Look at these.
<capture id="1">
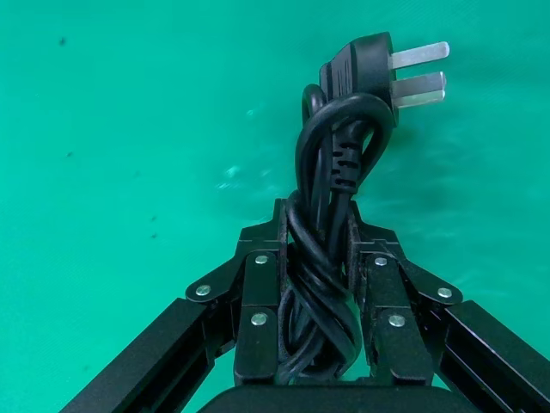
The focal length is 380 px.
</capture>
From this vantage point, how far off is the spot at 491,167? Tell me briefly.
Depth: 197mm.
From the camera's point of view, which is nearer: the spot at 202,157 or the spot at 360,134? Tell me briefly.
I'd say the spot at 360,134.
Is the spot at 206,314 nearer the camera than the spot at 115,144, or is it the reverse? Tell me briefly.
The spot at 206,314 is nearer.
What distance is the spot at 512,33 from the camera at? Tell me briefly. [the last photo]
It's about 189mm away.
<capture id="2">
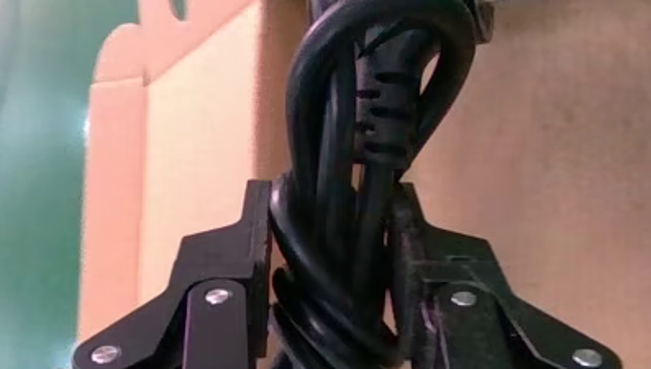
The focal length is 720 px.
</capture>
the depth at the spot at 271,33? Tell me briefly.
The spot at 271,33 sits about 305mm away.
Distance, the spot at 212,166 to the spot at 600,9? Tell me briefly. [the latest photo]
I'd say 183mm.
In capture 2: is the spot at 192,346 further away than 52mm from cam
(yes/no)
Yes.
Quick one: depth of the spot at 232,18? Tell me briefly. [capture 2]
Approximately 330mm.
